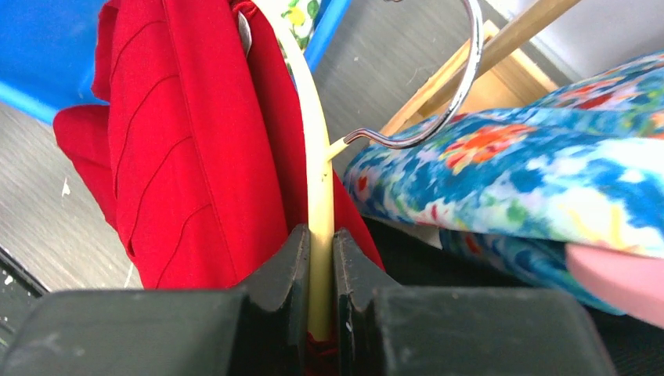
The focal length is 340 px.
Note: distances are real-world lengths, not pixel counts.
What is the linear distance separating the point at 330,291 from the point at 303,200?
0.047 metres

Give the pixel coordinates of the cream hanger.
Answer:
[313,141]

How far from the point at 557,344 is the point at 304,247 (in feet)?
0.298

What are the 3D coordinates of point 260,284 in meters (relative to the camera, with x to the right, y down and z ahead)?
(-0.016, 0.023, 0.083)

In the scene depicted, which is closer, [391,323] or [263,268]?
[391,323]

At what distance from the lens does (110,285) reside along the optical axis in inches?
16.61

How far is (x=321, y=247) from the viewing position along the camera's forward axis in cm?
12.5

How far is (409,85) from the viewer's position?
48.1 cm

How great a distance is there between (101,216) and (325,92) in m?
0.333

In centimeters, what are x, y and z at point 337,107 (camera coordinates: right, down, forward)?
(1.3, -11.7, 46.8)

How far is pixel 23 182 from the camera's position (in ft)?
1.384

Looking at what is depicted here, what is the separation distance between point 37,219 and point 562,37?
755mm

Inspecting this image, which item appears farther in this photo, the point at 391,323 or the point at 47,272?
the point at 47,272

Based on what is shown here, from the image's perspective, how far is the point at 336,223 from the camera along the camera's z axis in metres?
0.144

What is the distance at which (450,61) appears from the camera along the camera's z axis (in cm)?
43.8

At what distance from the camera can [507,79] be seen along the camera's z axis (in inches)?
18.94

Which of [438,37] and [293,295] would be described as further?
[438,37]

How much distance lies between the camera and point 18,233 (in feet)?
1.367
